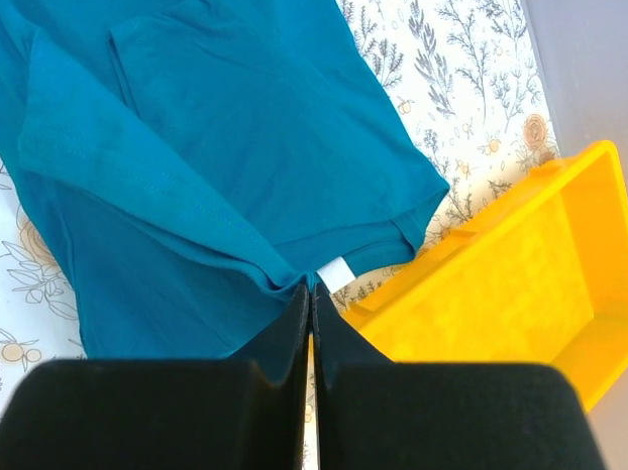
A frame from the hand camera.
Prompt: Identify the one closer to the camera: the spot at pixel 58,134 or the spot at pixel 436,105.
Response: I'd say the spot at pixel 58,134.

Prompt: How far is the spot at pixel 436,105 located from the spot at pixel 137,281? Round it.
Response: Just about 0.30 metres.

Prompt: Find the real distance, not the image one, between the spot at pixel 364,390 and the spot at pixel 172,70. Round it.
Response: Just about 0.28 metres.

